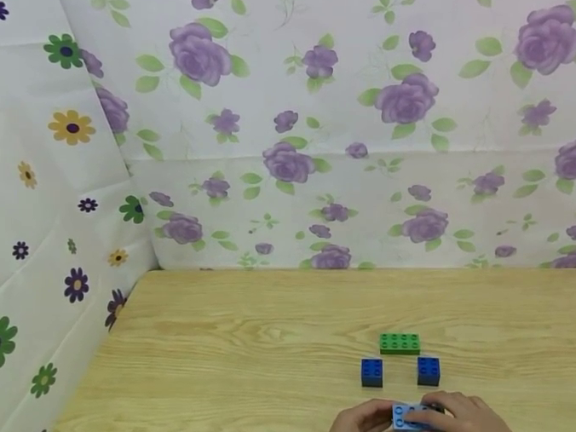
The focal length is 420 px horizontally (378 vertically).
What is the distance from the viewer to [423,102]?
1.954ft

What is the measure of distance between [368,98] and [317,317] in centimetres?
42.7

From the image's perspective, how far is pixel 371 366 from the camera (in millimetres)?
620

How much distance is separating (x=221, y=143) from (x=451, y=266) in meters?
0.496

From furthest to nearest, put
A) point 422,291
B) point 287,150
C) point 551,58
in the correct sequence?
1. point 422,291
2. point 287,150
3. point 551,58

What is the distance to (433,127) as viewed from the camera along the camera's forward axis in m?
0.618

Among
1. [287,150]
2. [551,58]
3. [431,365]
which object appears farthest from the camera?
[287,150]

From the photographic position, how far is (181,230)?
81.9 centimetres

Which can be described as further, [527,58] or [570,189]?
[570,189]

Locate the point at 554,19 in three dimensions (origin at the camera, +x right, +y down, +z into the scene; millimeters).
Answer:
(328, -268, 497)

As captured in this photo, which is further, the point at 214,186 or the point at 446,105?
the point at 214,186

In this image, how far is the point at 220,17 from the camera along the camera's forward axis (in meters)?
0.555

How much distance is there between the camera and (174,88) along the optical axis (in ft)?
2.027

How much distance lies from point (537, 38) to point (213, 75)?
431 mm

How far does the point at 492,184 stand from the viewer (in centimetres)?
66.3

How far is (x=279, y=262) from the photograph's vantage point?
0.854 meters

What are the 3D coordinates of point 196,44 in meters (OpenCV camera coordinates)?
(-0.120, -0.253, 0.575)

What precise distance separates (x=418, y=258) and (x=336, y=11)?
0.500 m

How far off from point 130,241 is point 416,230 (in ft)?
1.800

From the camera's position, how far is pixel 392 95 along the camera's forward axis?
23.56 inches

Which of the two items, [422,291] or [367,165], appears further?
[422,291]

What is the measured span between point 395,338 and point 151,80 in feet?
1.885

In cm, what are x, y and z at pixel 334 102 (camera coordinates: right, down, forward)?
(6.8, -18.3, 61.3)
